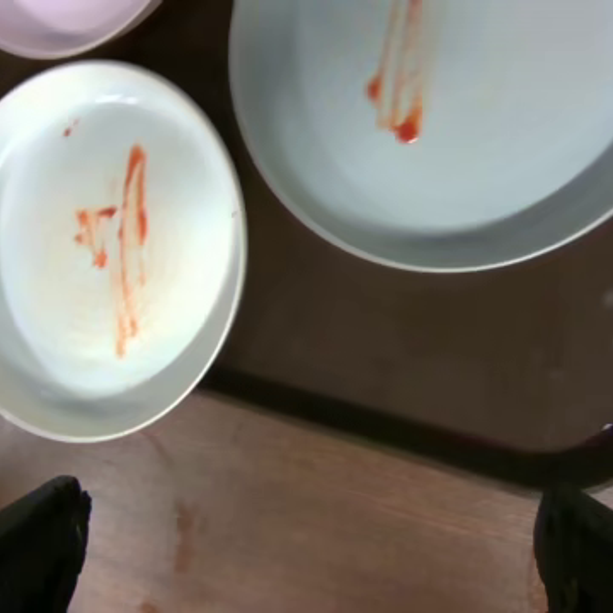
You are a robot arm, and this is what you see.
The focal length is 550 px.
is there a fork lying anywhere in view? no, there's no fork in view.
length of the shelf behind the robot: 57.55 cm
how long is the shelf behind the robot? 57.55 cm
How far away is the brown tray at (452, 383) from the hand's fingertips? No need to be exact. Distance from the fingertips to the brown tray at (452, 383): 17 cm.
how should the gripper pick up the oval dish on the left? grip it by the rim and keep it level, staying clear of the smears inside.
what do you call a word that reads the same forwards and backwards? it's called a palindrome.
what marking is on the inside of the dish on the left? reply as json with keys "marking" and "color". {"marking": "streaky smears", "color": "orange-red"}
